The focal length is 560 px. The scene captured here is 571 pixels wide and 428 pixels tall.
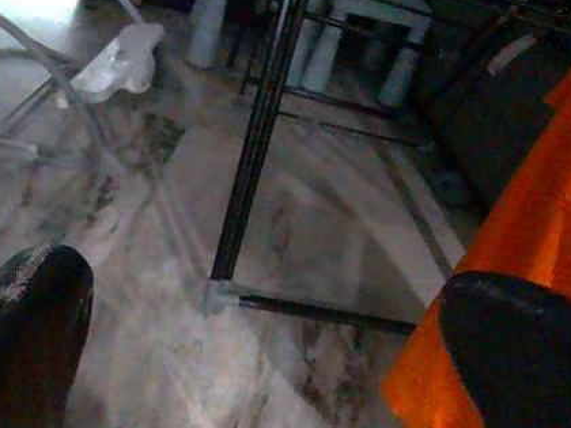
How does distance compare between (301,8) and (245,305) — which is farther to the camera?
(245,305)

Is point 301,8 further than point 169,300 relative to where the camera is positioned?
No

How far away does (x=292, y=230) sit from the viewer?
110.9 centimetres

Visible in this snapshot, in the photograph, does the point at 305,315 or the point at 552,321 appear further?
the point at 305,315

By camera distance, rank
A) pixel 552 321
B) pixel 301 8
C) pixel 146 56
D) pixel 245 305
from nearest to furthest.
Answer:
1. pixel 552 321
2. pixel 301 8
3. pixel 245 305
4. pixel 146 56

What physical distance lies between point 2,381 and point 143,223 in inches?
37.68

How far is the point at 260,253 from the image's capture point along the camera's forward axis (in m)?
1.036

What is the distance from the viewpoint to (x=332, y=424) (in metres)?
0.830

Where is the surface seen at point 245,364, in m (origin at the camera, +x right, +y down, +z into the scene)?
(-0.063, 0.237, 0.851)

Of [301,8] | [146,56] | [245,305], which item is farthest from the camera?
[146,56]

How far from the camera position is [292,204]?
1.170 metres

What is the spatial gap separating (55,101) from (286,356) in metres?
0.729

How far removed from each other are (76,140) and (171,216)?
26.3cm

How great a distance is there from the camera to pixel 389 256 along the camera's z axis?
1.154 metres

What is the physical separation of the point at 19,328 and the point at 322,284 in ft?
3.201

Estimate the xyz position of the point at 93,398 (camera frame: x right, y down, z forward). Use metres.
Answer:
(-0.265, 0.255, 0.725)

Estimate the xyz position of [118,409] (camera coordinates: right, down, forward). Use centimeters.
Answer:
(-23.0, 27.1, 72.8)

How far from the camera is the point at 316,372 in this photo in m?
0.888

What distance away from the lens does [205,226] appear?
104.0cm

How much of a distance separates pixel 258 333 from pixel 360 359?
0.182 m

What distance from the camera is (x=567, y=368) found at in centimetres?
7.3

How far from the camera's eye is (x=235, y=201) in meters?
0.823
